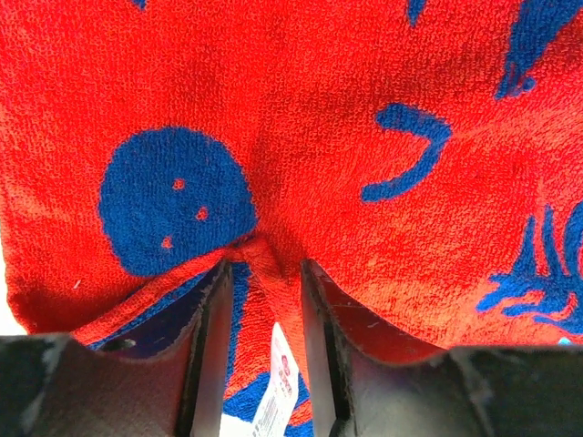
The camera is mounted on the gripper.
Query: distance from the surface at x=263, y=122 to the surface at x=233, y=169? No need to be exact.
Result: 2 centimeters
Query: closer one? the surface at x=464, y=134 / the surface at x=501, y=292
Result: the surface at x=464, y=134
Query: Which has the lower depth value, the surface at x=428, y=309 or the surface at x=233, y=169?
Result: the surface at x=233, y=169
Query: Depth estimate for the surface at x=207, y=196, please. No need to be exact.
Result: 13 centimeters
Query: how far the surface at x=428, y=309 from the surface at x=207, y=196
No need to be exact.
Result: 10 centimeters
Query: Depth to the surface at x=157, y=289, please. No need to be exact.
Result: 14 centimeters
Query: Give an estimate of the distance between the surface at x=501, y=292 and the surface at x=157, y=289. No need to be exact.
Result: 14 centimeters
